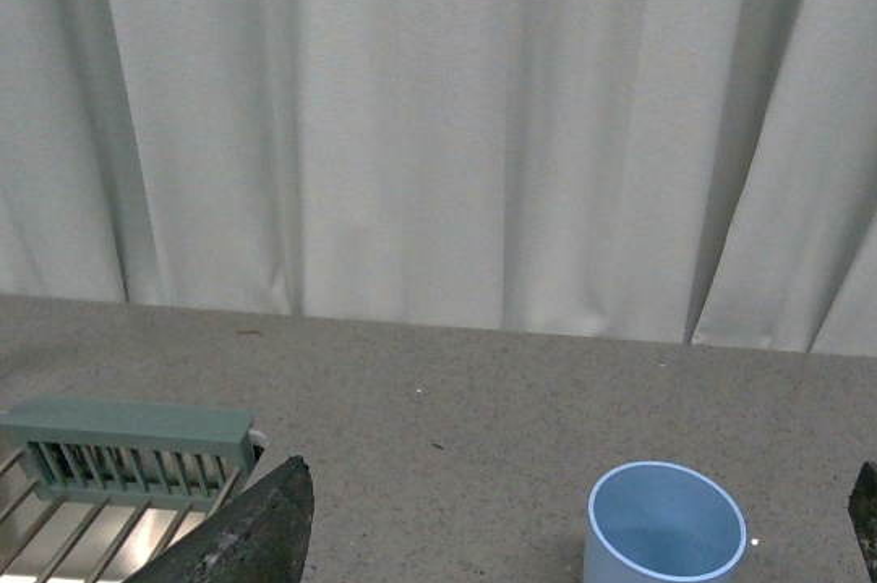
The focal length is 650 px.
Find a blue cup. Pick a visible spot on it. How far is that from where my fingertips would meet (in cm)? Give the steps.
Where the fingertips would meet: at (583, 480), depth ≈ 10.2 cm
Blue cup: at (665, 546), depth ≈ 37.2 cm
Ahead = object depth - fingertip depth = 37.2 - 10.2 = 27.0 cm
Right of the fingertips ≈ 7.5 cm
Down from the fingertips ≈ 8.7 cm
Total distance = √(ahead² + right² + down²) = √(27.0² + 7.5² + 8.7²) = 29.3 cm
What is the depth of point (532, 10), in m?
0.50
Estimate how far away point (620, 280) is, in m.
0.62
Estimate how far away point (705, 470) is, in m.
0.51
